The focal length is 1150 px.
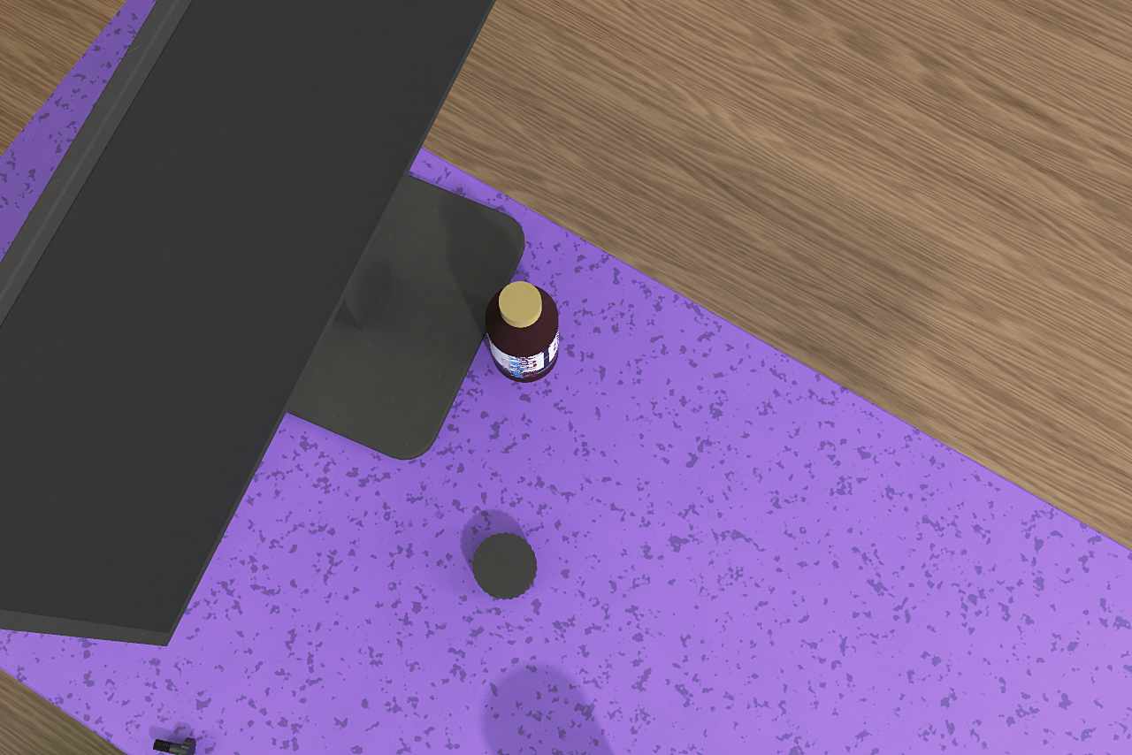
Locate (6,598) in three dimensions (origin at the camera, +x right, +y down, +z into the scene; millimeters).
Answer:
(-252, 100, 516)

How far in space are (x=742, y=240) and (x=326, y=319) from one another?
121.5 centimetres

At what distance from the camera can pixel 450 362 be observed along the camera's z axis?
2.971 ft

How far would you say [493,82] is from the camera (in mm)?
1972

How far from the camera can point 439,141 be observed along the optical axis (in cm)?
194.3

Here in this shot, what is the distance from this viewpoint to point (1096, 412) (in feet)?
5.99

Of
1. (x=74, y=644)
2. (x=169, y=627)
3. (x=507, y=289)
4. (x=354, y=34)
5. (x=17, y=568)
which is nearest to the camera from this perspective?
(x=17, y=568)

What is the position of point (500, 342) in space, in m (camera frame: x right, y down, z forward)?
(-0.048, -0.025, 0.830)

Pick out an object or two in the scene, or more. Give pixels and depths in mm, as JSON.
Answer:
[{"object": "bottle", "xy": [523, 331], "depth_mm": 816}, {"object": "monitor", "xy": [229, 292], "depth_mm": 615}]

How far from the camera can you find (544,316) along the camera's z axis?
2.693ft

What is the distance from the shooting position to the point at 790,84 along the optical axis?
1974 millimetres

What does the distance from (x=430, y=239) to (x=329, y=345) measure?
0.389ft

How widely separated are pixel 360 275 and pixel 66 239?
16.07 inches

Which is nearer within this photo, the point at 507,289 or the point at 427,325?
the point at 507,289

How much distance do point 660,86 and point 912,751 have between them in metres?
1.38

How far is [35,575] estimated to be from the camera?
534 mm

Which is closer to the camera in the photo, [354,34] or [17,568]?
[17,568]

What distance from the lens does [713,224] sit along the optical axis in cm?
190.6
